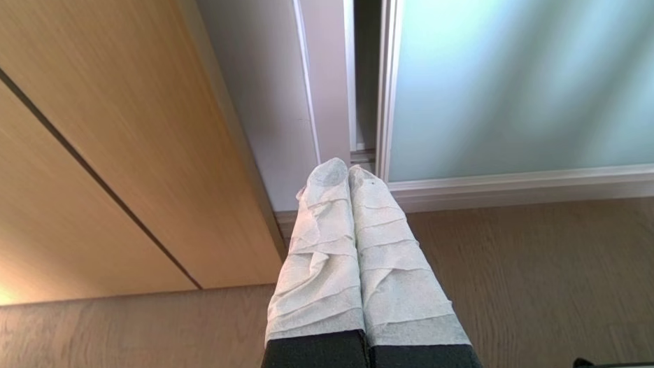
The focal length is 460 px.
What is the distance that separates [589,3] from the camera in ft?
1.642

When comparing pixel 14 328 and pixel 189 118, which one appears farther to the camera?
pixel 14 328

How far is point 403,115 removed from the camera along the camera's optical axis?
2.110 ft

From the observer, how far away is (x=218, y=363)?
0.729m

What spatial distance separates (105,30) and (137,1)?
0.035 m

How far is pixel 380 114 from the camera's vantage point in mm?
635

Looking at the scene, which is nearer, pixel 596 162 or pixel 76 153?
pixel 76 153

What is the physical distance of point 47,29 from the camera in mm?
297

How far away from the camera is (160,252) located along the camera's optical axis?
2.006ft

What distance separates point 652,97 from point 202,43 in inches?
23.66

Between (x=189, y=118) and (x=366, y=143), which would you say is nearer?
(x=189, y=118)

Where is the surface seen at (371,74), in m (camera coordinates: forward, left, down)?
(0.629, -0.060, -0.147)

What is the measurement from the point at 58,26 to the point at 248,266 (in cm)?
45.4

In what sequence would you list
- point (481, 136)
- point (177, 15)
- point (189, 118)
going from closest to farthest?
point (177, 15), point (189, 118), point (481, 136)

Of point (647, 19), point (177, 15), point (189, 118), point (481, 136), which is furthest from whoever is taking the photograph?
point (481, 136)

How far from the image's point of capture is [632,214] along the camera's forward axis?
823 millimetres

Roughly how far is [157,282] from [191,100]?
0.441 metres

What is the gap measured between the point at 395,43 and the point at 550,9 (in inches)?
6.45

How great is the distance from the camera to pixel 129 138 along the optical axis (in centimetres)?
40.1

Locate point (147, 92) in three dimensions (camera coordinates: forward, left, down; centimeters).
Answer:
(35.5, 14.2, -7.2)

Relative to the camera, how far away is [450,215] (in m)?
0.844

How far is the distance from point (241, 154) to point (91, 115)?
0.461 feet

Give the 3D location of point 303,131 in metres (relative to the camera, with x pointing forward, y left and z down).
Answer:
(0.598, 0.030, -0.068)
